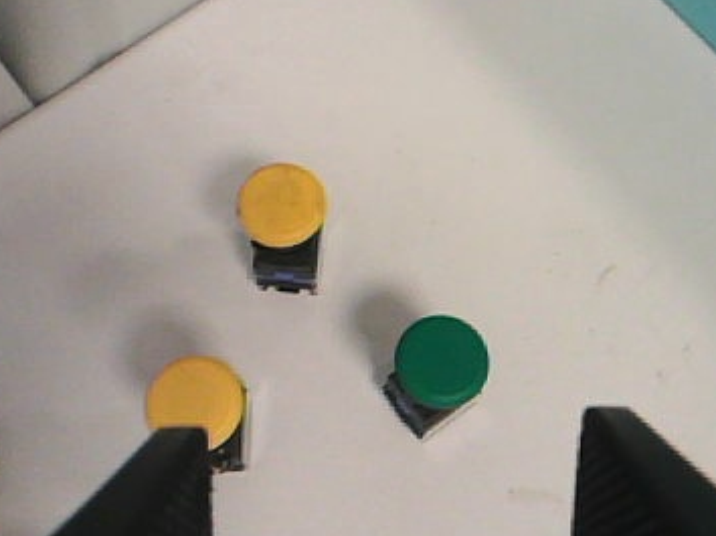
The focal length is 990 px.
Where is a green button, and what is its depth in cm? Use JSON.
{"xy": [443, 363], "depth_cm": 39.9}
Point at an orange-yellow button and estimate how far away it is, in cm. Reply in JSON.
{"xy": [282, 197], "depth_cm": 42.3}
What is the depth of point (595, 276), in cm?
49.8
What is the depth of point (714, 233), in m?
0.508
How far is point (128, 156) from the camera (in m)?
0.512
